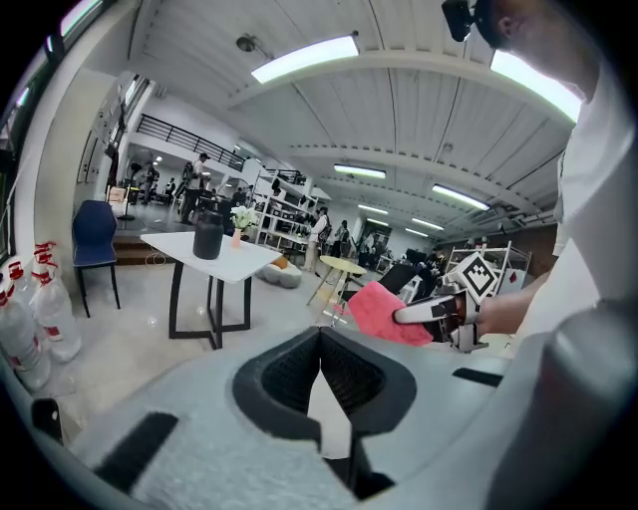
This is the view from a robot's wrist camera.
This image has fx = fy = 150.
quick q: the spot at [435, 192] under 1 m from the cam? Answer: no
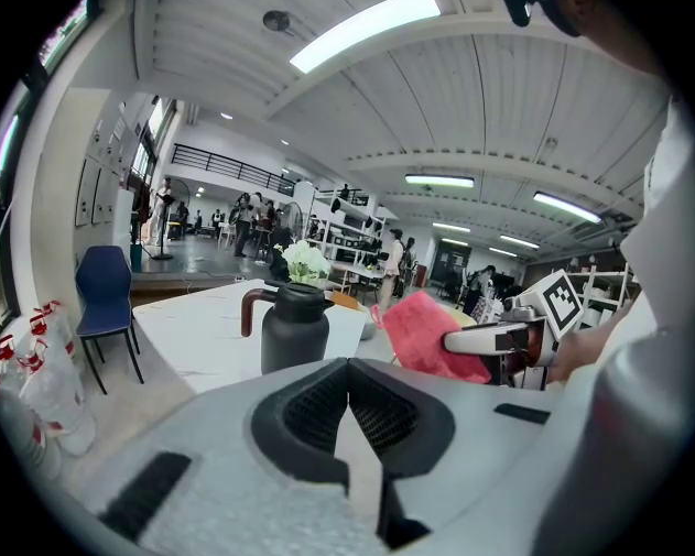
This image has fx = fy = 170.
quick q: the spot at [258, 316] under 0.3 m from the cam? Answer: no
